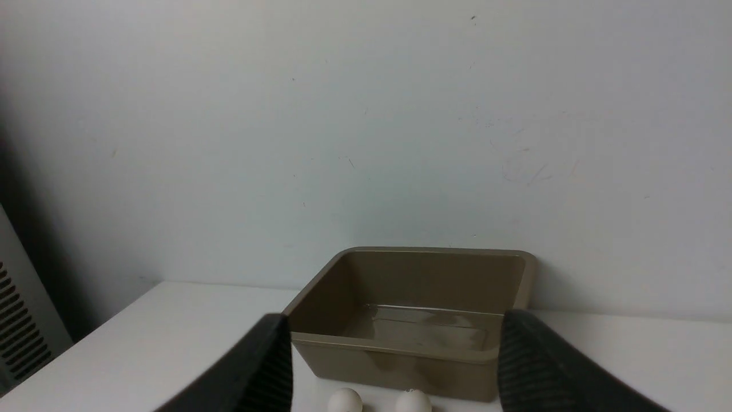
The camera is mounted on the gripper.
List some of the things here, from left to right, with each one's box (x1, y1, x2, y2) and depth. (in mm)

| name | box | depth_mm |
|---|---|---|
| white vented metal panel | [0, 207, 72, 395] | 1071 |
| brown plastic bin | [285, 247, 536, 402] | 755 |

